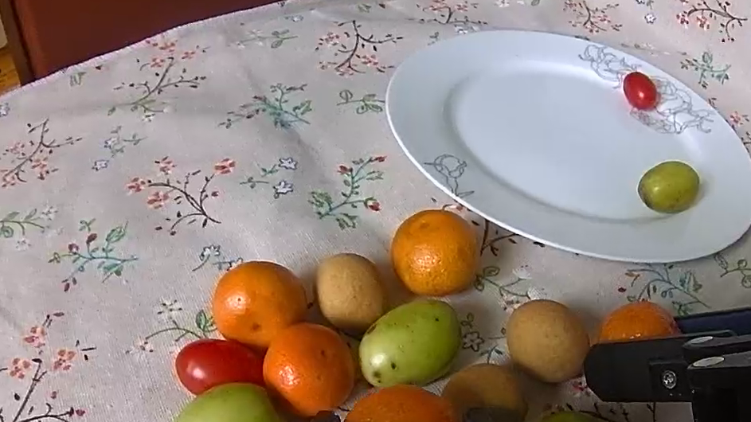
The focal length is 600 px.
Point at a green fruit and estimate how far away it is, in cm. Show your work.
Pixel: (411, 343)
Endpoints: (360, 346), (460, 339)
Size in the image = √((460 − 360)² + (346 − 339)²) = 100 px
Physical size ≈ 3.3 cm
Depth = focal length × physical size ÷ size in the image = 600 × 3.3 ÷ 100 = 19.8 cm
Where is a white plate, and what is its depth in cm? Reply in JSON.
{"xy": [522, 124], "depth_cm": 30.8}
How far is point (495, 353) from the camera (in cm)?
21.2
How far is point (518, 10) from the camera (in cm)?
40.9
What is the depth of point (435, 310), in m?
0.20
